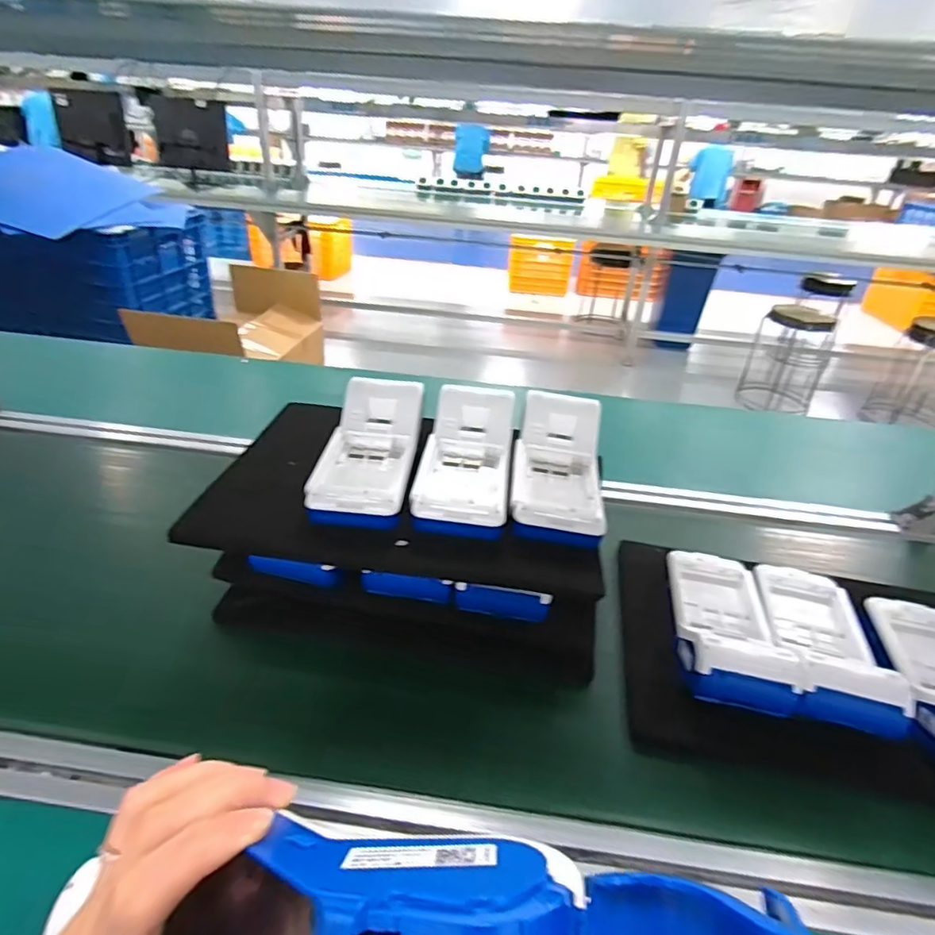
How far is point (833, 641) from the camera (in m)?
0.485
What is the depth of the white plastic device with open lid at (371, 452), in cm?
52.6
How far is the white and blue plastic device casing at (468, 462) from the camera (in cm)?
52.2
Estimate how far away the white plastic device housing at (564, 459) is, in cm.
52.4
